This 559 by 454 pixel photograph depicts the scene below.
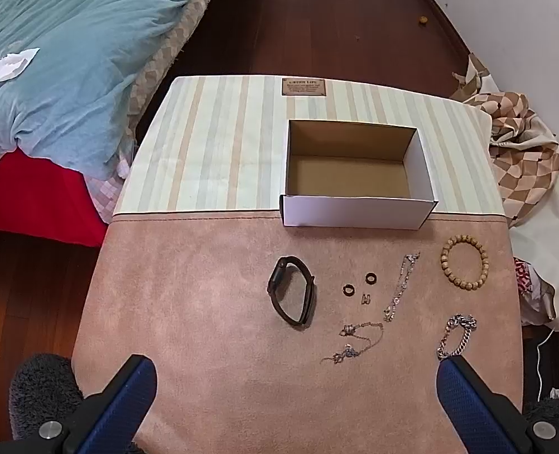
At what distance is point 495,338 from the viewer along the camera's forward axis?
35.0cm

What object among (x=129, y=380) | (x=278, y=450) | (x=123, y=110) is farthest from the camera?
(x=123, y=110)

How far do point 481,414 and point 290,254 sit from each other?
34.5cm

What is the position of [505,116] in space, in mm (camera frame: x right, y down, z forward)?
(631, -329, 780)

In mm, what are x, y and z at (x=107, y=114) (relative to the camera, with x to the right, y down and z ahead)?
(-272, -183, 474)

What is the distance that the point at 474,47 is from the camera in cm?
122.3

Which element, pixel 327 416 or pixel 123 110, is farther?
pixel 123 110

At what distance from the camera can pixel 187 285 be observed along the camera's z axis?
39.7 centimetres

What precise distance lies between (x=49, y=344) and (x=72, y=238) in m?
0.355

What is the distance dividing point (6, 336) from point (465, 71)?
208.8 centimetres

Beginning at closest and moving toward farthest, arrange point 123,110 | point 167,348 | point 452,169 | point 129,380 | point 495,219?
point 129,380 → point 167,348 → point 495,219 → point 452,169 → point 123,110

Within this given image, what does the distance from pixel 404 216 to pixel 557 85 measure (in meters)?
0.884

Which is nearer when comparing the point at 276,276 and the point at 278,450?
the point at 278,450

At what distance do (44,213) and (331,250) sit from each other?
62.7cm

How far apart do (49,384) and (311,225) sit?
38.5cm

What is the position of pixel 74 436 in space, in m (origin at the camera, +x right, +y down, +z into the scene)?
(-0.052, 0.050, 0.061)

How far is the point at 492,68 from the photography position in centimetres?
110.9

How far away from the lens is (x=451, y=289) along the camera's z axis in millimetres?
385

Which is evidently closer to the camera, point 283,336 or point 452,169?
point 283,336

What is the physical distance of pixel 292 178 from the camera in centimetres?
46.4

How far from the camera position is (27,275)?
87.5 cm

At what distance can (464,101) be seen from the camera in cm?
91.0

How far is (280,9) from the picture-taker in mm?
1562
